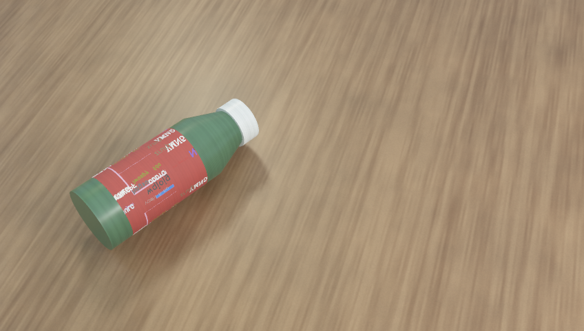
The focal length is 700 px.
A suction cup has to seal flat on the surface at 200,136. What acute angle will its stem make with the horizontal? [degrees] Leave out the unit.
63
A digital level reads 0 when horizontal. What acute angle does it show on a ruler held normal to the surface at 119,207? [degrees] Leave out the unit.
42
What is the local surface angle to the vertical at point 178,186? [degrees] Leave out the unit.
13
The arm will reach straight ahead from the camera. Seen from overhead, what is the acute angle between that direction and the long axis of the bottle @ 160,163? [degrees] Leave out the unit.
51
